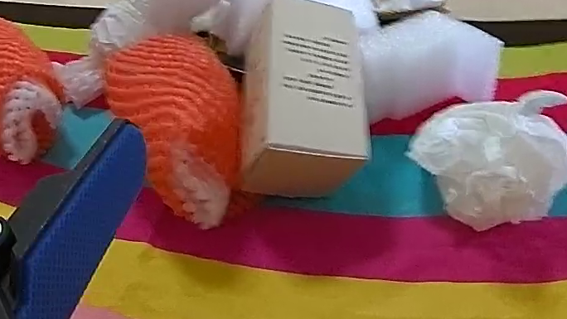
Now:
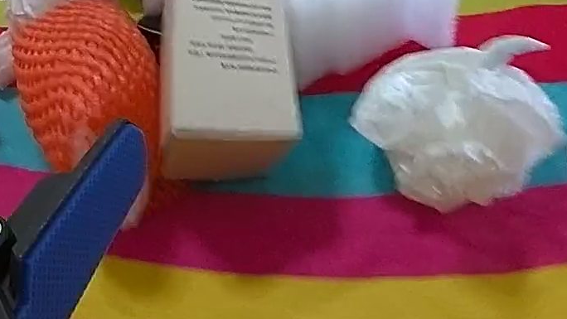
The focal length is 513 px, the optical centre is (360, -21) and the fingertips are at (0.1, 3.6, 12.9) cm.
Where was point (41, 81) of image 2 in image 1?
[142, 99]
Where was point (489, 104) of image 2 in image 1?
[525, 141]
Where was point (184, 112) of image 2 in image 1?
[277, 131]
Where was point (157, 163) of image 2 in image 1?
[237, 176]
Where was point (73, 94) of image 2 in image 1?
[178, 110]
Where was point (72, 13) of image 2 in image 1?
[168, 46]
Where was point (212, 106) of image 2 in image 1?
[299, 129]
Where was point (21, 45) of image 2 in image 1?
[118, 68]
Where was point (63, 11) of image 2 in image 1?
[157, 43]
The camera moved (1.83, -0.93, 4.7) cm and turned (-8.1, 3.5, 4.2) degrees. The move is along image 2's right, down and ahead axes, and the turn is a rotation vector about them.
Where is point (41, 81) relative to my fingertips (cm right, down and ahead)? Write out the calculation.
In image 1: (142, 99)
Lens distortion: too large to triangulate
Estimated depth ≈ 19.1 cm
Right of the camera ≈ -14.1 cm
Down from the camera ≈ 4.5 cm
From the fingertips = (right, down, depth) − fingertips = (-14.1, 4.5, 19.1) − (0.1, 3.6, 12.9) = (-14.2, 0.9, 6.2) cm
If I closed now, would that point be between the fingertips? no
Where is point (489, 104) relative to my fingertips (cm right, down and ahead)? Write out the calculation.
In image 1: (525, 141)
Lens distortion: too large to triangulate
Estimated depth ≈ 17.9 cm
Right of the camera ≈ 4.7 cm
Down from the camera ≈ 4.6 cm
From the fingertips = (right, down, depth) − fingertips = (4.7, 4.6, 17.9) − (0.1, 3.6, 12.9) = (4.6, 1.0, 5.0) cm
If I closed now, would that point be between the fingertips? no
